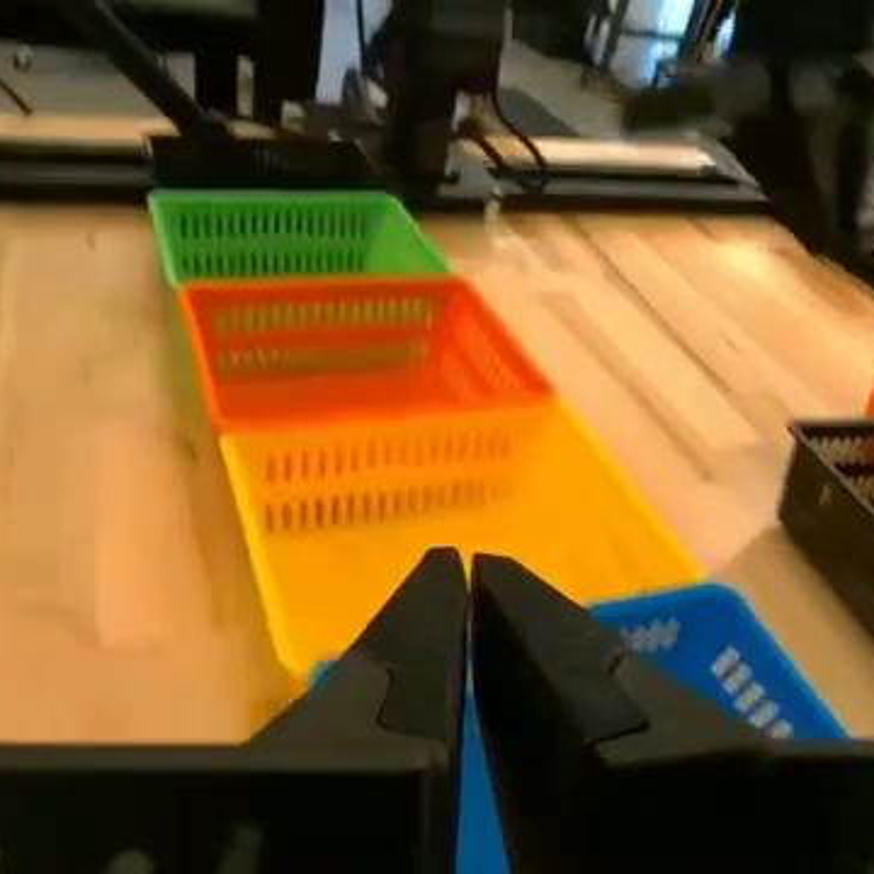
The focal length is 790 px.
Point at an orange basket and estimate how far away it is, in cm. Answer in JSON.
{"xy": [338, 348], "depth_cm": 41.7}
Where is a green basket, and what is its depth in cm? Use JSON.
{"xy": [236, 234], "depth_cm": 46.2}
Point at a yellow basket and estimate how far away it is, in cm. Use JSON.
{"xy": [494, 481], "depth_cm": 35.4}
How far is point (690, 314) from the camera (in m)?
0.56
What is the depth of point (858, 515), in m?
0.34
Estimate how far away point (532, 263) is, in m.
0.59
